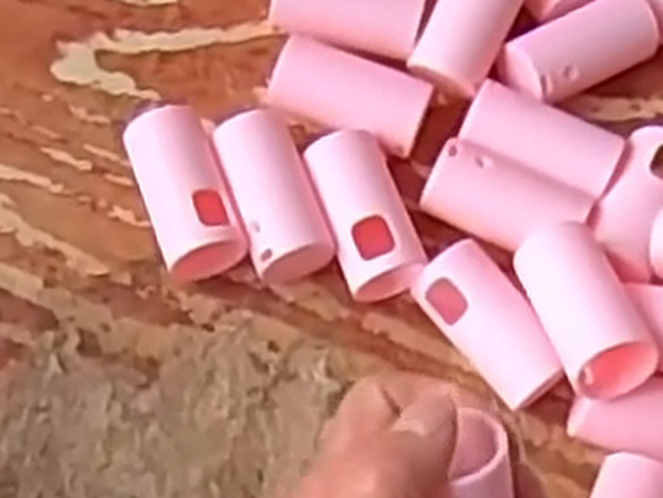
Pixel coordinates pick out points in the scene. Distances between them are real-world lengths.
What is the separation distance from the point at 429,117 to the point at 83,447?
7.69 inches

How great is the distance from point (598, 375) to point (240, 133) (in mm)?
164

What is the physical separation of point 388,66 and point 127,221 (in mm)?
124

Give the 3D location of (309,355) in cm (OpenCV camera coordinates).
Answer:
(-0.8, 4.1, 47.9)

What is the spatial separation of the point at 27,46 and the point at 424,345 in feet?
0.68

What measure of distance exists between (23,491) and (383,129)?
195mm

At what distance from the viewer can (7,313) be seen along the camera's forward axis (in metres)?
0.47

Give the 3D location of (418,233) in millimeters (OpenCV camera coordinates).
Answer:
(34, -6, 490)

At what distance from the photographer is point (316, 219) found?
1.554 feet

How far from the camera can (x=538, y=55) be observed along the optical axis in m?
0.51

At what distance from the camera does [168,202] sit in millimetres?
475

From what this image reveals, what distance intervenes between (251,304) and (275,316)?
0.036 ft

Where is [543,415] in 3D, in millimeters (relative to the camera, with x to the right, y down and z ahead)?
(81, 64, 476)

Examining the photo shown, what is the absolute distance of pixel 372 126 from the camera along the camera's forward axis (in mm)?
499

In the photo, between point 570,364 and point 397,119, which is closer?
point 570,364

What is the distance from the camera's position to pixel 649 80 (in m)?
0.55

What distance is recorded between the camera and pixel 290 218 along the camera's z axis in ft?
1.55

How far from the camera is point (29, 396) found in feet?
1.51

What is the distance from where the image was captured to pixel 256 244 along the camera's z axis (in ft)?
1.54

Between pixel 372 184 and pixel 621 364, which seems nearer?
pixel 621 364

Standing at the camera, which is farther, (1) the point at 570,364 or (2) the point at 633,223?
(2) the point at 633,223
